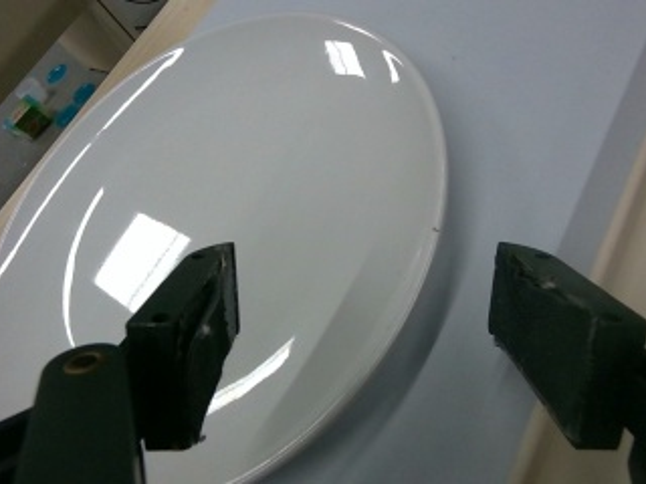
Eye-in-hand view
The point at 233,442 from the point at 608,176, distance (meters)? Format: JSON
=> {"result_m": 0.135}
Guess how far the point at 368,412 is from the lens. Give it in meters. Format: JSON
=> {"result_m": 0.122}
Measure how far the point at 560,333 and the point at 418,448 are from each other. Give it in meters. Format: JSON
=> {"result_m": 0.058}
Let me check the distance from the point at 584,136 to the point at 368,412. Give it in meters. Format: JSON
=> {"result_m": 0.106}
